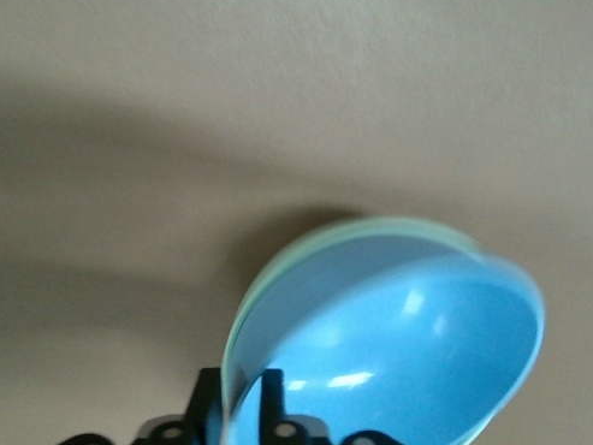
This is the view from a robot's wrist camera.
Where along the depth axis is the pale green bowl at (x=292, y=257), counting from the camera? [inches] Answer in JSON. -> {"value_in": 8.2}
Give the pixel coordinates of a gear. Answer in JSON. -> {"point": null}
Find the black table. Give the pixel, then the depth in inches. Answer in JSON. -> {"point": null, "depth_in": null}
